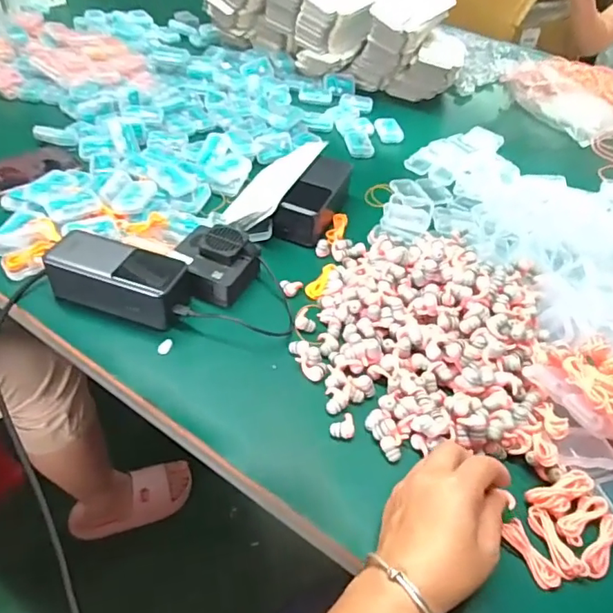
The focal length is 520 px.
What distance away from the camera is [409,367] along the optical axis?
0.475 metres

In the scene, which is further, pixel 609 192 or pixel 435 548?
pixel 609 192

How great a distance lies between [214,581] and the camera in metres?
1.103

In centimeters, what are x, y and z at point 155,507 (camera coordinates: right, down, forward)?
(-30.7, 41.0, 105.8)

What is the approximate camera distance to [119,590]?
103.0 centimetres

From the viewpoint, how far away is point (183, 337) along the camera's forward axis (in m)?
0.489

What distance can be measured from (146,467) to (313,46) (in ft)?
2.799

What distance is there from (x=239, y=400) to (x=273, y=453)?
0.194 feet

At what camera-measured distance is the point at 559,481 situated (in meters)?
0.399

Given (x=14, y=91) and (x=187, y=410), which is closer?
(x=187, y=410)

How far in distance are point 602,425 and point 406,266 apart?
22.0 centimetres

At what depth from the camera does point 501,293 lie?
503 mm

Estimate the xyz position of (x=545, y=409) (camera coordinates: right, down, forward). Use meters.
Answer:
(0.204, 0.088, 0.444)

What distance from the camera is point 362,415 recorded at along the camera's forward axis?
449 millimetres

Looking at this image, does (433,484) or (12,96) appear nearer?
(433,484)

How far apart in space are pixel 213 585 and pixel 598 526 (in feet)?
3.030

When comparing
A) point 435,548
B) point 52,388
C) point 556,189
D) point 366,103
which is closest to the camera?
point 435,548

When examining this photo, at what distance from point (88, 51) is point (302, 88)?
0.351 metres

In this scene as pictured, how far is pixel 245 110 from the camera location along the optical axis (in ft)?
2.622

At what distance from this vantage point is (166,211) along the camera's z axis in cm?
61.1

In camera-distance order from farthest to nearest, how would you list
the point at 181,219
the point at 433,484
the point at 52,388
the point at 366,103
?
the point at 366,103 > the point at 52,388 > the point at 181,219 > the point at 433,484

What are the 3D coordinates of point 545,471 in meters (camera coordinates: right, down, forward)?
(0.192, 0.133, 0.417)

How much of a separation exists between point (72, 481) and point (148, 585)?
33.8 centimetres
